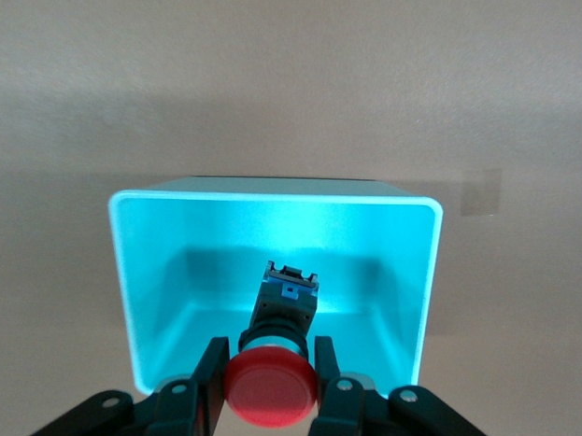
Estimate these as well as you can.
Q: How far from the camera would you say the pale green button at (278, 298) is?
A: I don't see any pale green button in this image.
Q: Find the cyan box. Give the pixel, then the depth in cm.
A: (128, 274), 16.6 cm
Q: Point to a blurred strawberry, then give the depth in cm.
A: The camera can't see the blurred strawberry from here.
